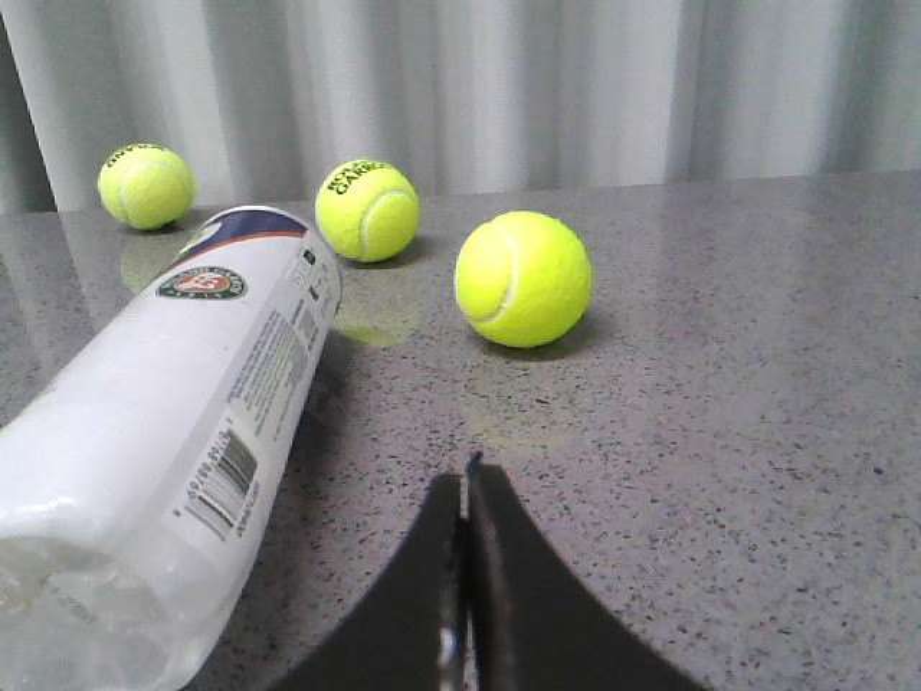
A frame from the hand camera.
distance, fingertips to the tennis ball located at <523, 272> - 21.0 centimeters
